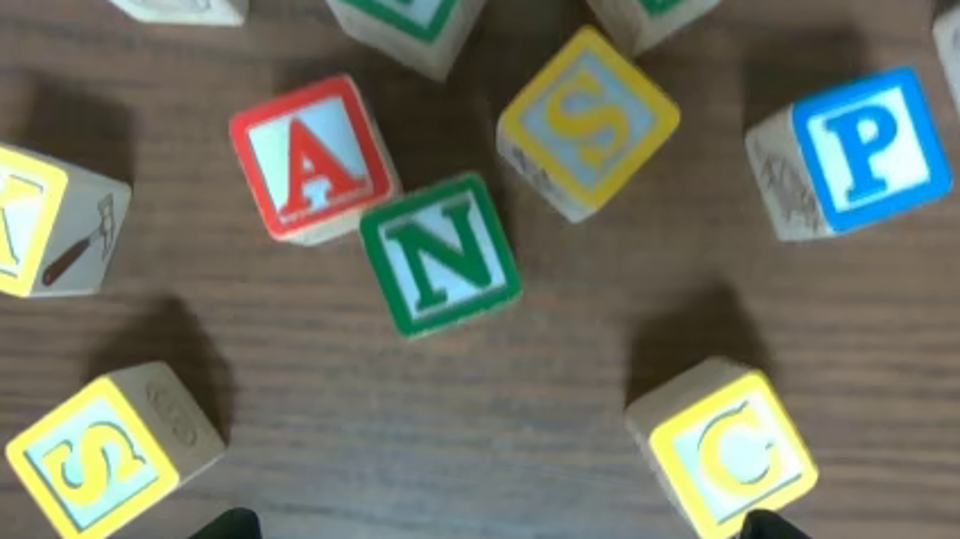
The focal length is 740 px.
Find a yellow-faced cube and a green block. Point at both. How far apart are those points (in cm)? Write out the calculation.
Yellow-faced cube: at (589, 121), depth ≈ 16.2 cm
Green block: at (433, 234), depth ≈ 16.3 cm
Gap in the image plane ≈ 4.3 cm
Depth gap = 16.3 − 16.2 = 0.1 cm
Distance = √(gap in the image plane² + depth gap²) = √(4.3² + 0.1²) = 4.3 cm
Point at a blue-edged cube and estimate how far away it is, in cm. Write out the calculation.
Pixel: (845, 152)
Edges: (825, 94), (871, 225)
Apparent span = √((871 − 825)² + (225 − 94)²) = 139 px
Physical span ≈ 3.1 cm
Depth = focal length × physical span ÷ apparent span = 740 × 3.1 ÷ 139 = 16.5 cm
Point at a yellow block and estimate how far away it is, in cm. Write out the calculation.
Pixel: (730, 451)
Edges: (673, 493), (790, 424)
Apparent span = √((790 − 673)² + (493 − 424)²) = 136 px
Physical span ≈ 3.0 cm
Depth = focal length × physical span ÷ apparent span = 740 × 3.0 ÷ 136 = 16.3 cm
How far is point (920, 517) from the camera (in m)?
0.20
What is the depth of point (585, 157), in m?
0.16
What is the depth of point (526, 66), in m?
0.19
